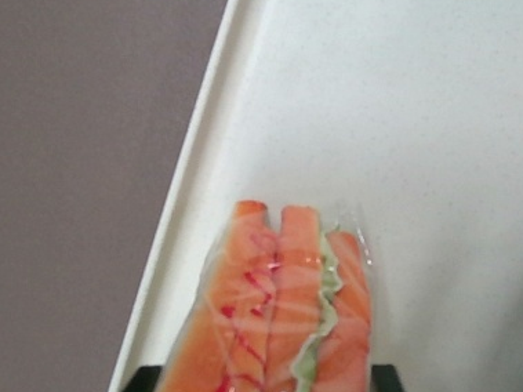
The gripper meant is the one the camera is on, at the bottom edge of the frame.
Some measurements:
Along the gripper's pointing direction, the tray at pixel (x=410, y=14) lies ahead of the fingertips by 4.3 cm.
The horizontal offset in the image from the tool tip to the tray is 4.6 cm to the right.
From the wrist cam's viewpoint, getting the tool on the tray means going up.
